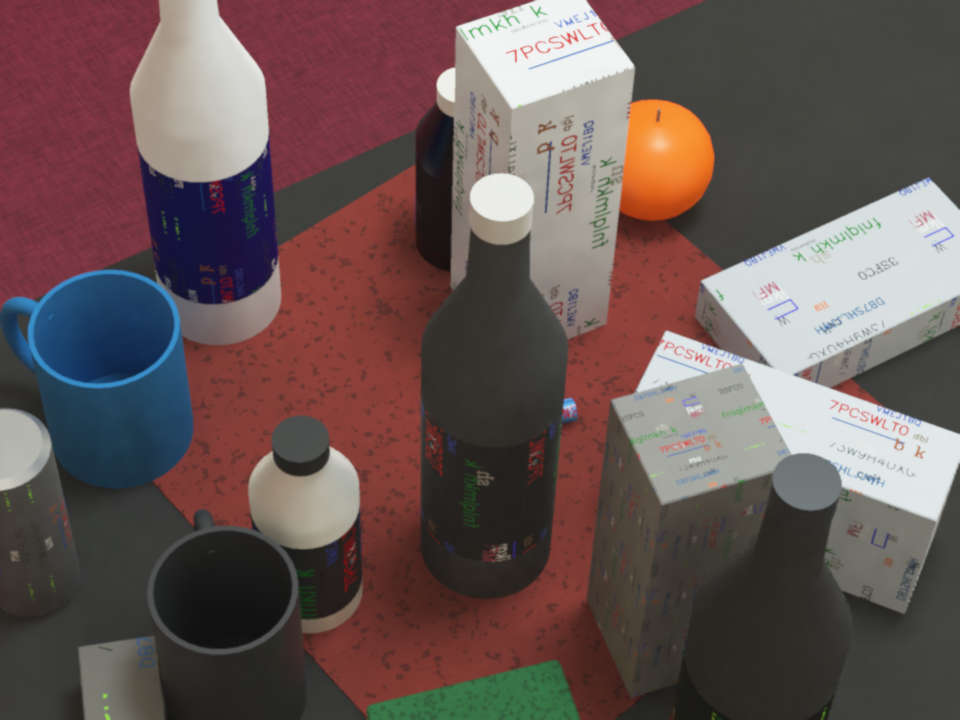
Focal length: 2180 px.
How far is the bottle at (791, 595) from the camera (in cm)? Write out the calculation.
True span ≈ 6.8 cm
Edges: (704, 579), (849, 607)
Span in the image = √((849 − 704)² + (607 − 579)²) = 148 px
Distance = focal length × true span / span in the image = 2180 × 6.8 / 148 = 100.2 cm
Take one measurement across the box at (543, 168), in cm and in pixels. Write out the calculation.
True span ≈ 10.4 cm
Edges: (453, 166), (623, 170)
Span in the image = √((623 − 453)² + (170 − 166)²) = 170 px
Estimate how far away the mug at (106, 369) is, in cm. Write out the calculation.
True span ≈ 12.8 cm
Edges: (75, 277), (145, 482)
Span in the image = √((145 − 75)² + (482 − 277)²) = 217 px
Distance = focal length × true span / span in the image = 2180 × 12.8 / 217 = 128.6 cm
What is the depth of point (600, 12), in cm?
260.2
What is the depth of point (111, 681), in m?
1.17
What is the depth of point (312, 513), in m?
1.15
